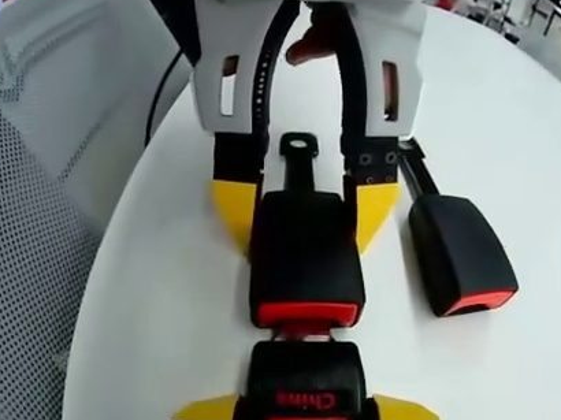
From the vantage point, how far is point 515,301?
144 mm

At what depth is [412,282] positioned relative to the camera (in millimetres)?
155

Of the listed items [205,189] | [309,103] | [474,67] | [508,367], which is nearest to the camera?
[508,367]

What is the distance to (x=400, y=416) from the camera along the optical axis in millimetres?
71

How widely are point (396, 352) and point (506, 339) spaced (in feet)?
0.27

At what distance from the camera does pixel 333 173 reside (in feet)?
0.68

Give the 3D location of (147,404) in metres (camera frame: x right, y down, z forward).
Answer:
(-0.070, 0.094, 0.111)

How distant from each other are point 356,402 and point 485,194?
0.20 meters

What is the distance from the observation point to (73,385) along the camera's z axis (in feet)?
0.36

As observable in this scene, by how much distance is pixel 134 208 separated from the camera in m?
0.19

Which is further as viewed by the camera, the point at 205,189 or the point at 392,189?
the point at 205,189

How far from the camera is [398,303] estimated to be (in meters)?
0.15

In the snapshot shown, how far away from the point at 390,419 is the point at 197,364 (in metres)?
0.10

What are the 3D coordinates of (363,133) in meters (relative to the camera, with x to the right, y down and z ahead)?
(0.036, -0.035, 0.125)

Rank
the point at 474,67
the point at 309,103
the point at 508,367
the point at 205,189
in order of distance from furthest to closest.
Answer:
the point at 474,67
the point at 309,103
the point at 205,189
the point at 508,367

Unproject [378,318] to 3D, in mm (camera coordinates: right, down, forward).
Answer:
(53, 57, 142)

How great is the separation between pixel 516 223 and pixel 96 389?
1.060 feet

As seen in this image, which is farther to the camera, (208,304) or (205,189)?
(205,189)

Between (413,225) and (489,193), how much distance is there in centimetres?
10.8

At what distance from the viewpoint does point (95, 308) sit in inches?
5.58

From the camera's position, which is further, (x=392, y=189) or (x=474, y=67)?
(x=474, y=67)

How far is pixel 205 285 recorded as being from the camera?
15.3cm
